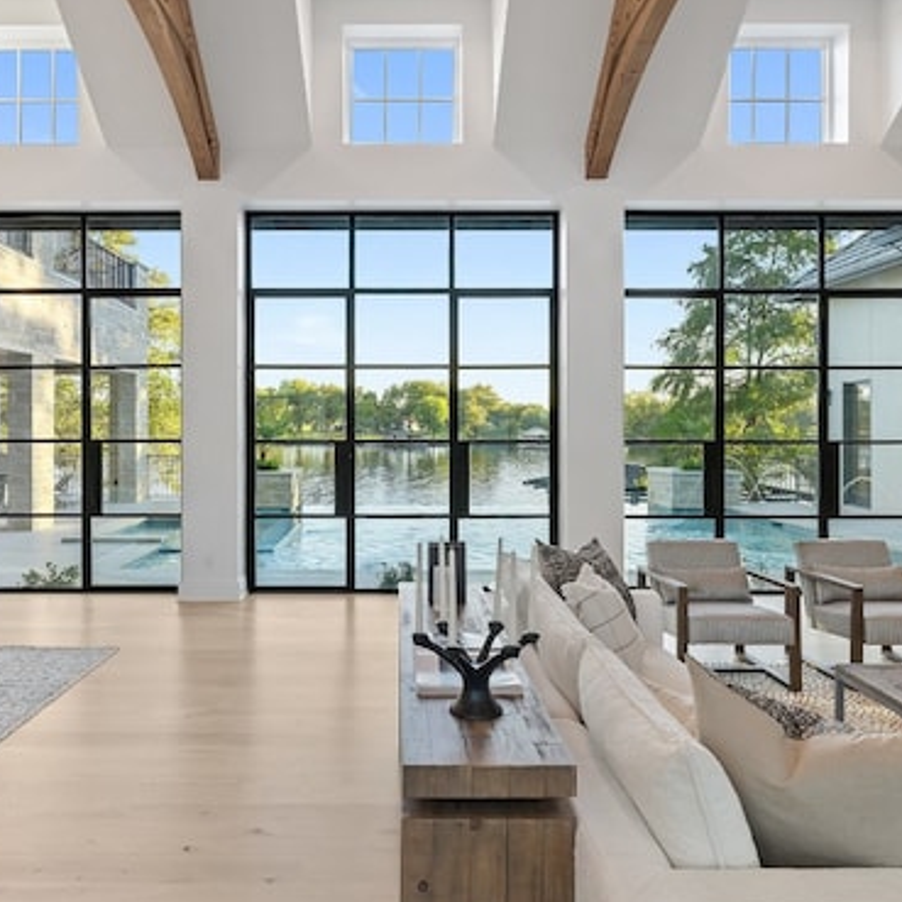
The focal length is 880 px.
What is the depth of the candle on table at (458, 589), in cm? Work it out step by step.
Opposite edges: (454, 541), (458, 637)
Physical span: about 27.8 cm
Span in pixels = sqrt((458 - 454)^2 + (637 - 541)^2) = 96 px
Distance from the camera = focal length * physical span / span in pixels = 880 * 27.8 / 96 = 254.8 cm
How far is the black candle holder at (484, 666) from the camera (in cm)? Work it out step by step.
Opposite edges: (411, 636), (539, 636)
Physical span: about 32.5 cm
Span in pixels = 539 - 411 = 128 px
Distance from the camera = focal length * physical span / span in pixels = 880 * 32.5 / 128 = 223.4 cm
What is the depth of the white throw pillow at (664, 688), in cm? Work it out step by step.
Opposite edges: (634, 662), (697, 733)
Physical span: about 38.3 cm
Span in pixels = sqrt((697 - 634)^2 + (733 - 662)^2) = 95 px
Distance from the camera = focal length * physical span / span in pixels = 880 * 38.3 / 95 = 354.8 cm
